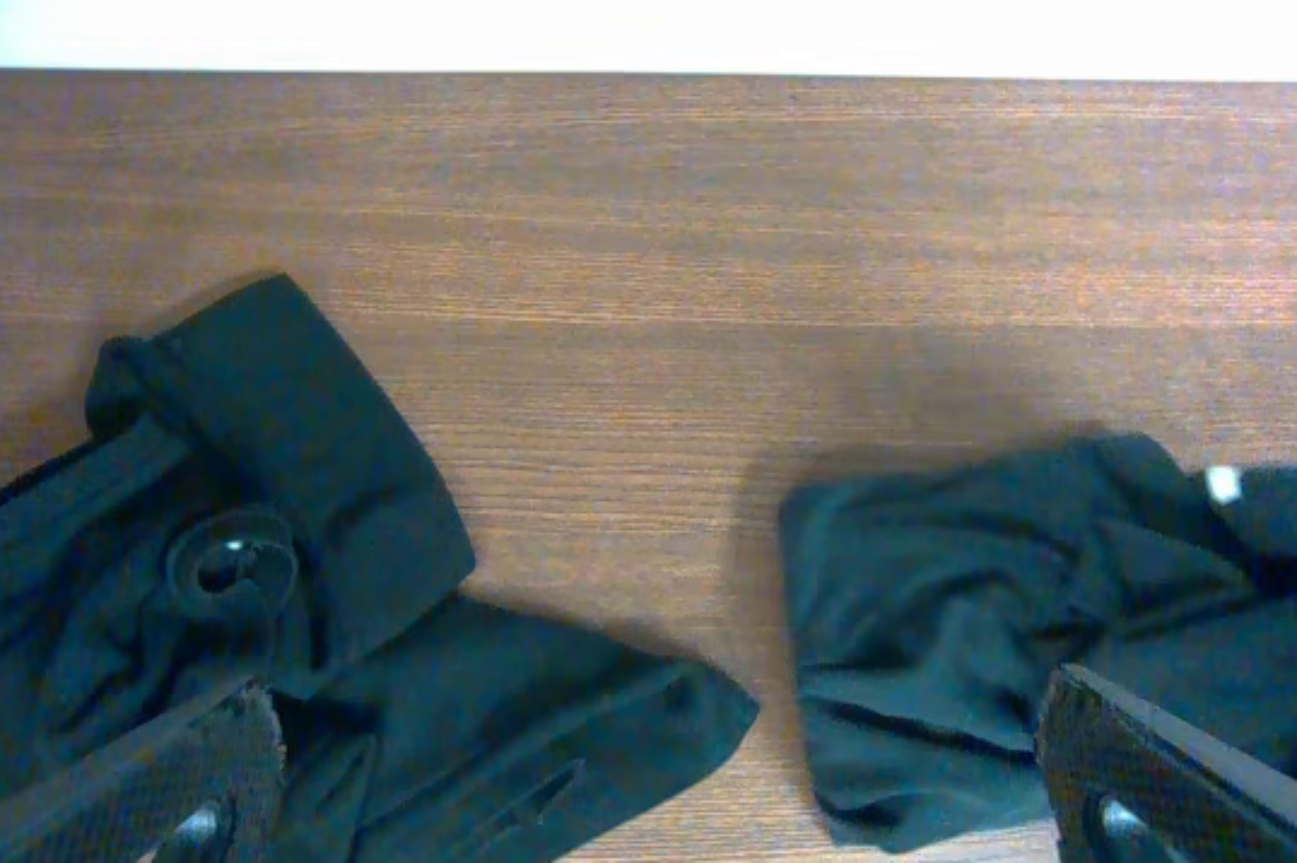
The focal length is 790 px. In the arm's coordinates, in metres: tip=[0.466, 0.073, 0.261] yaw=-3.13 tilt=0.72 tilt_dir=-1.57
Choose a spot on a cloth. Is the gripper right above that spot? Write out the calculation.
Cloth: at (1233, 553)
Going straight down, the gripper lands at: (657, 667)
Error right in the image: about 0.243 m
Error up in the image: about 0.047 m
Image right, in the arm's axes = (cos(yaw), sin(yaw)) = (cos(-3.13), sin(-3.13)) = (-1.000, -0.012)
Image up, in the arm's axes = (-sin(yaw), cos(yaw)) = (0.012, -1.000)
Move = error right * image right + error up * image up = 0.243 * (-1.000, -0.012) + 0.047 * (0.012, -1.000) = (-0.242, -0.050) m
New position = tip + move = (0.466, 0.073) + (-0.242, -0.050) = (0.224, 0.023) m
Distance to move = sqrt((-0.242)^2 + (-0.050)^2) = 0.247 m
Lined up (within 0.02 m)? 0.247 >= 0.02, so no
